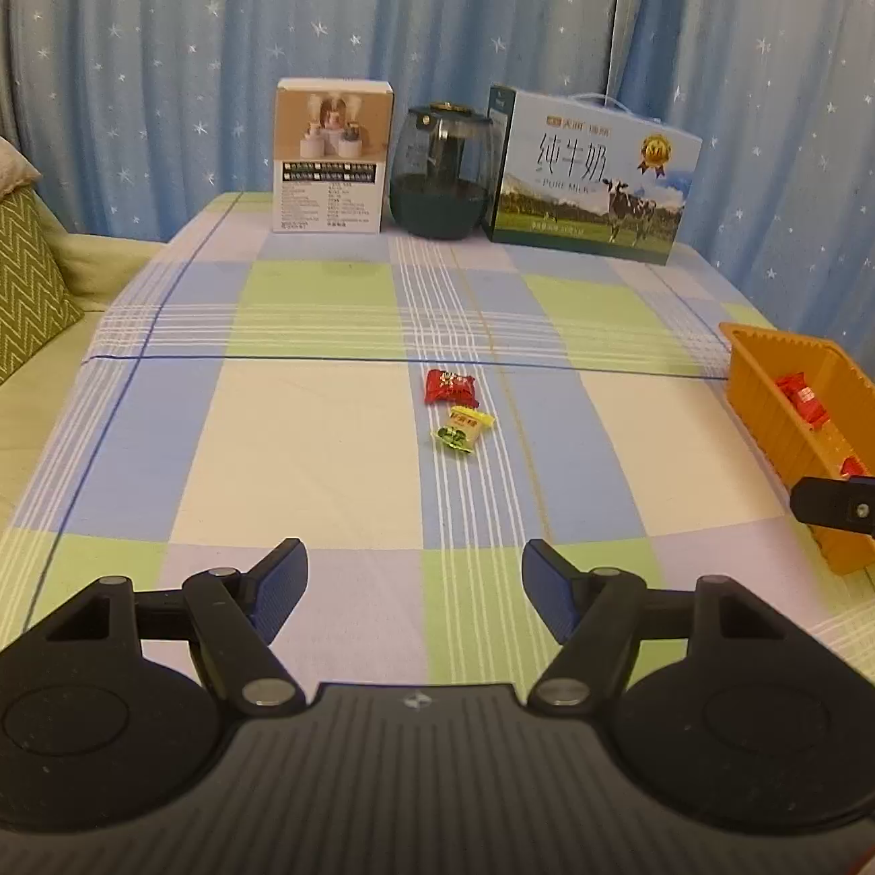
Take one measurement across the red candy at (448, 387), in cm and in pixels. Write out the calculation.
True size ~ 3.5 cm
Opposite edges: (426, 385), (474, 390)
Size in pixels = sqrt((474 - 426)**2 + (390 - 385)**2) = 48 px
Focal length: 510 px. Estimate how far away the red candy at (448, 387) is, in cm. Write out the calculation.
Distance = focal length * true size / size in pixels = 510 * 3.5 / 48 = 37.2 cm
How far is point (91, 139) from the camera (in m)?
0.865
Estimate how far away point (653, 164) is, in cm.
54.3
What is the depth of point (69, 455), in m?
0.291
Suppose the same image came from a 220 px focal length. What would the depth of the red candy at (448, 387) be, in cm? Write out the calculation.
Distance = focal length * true size / size in pixels = 220 * 3.5 / 48 = 16.0 cm
